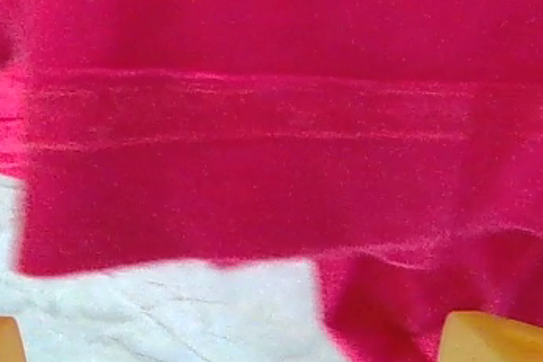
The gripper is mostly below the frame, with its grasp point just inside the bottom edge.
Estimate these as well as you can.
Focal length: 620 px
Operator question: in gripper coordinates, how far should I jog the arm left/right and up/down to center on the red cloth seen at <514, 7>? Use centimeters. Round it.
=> right by 6 centimeters; up by 4 centimeters
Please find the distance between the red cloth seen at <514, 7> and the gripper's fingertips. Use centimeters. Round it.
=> about 8 centimeters
